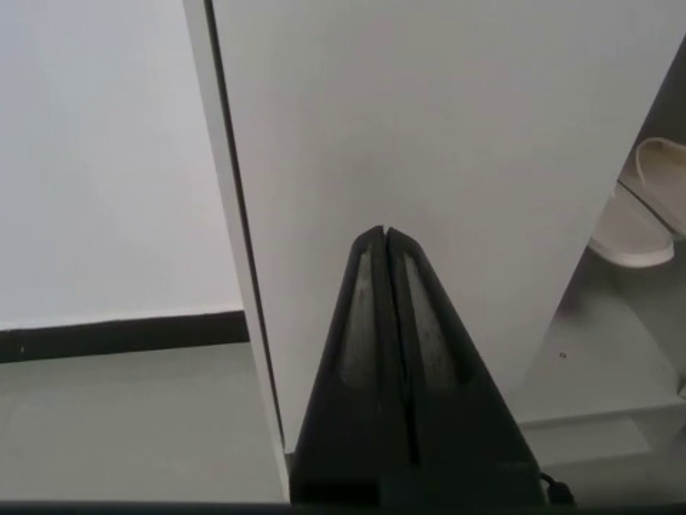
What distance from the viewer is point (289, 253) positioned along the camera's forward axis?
0.863 ft

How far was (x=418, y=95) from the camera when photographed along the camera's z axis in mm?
216

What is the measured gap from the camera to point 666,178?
1.492 ft

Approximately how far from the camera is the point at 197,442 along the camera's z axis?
594 mm

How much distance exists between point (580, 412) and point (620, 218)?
8.94 inches

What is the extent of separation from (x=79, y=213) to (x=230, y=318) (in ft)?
0.777

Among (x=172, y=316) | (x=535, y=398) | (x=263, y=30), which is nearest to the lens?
(x=263, y=30)

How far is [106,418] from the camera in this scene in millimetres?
617

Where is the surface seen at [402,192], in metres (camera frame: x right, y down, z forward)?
(0.031, -0.034, 0.249)

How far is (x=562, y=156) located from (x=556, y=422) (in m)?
0.363

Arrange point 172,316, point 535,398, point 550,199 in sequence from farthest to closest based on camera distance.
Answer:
point 172,316, point 535,398, point 550,199

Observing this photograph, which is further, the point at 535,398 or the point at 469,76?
the point at 535,398

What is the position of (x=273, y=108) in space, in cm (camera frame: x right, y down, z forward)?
(-3.1, -6.6, 20.8)

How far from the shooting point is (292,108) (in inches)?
8.25

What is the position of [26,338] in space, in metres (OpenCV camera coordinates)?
(-0.439, 0.112, 0.647)

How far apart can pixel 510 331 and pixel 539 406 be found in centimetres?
21.0

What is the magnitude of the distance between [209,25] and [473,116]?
126mm

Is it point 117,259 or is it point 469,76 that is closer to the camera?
point 469,76

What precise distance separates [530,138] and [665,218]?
0.859ft

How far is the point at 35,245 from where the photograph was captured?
56.2 cm

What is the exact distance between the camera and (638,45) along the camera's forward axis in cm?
21.8

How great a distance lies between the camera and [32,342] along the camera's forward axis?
651mm

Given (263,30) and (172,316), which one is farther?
(172,316)
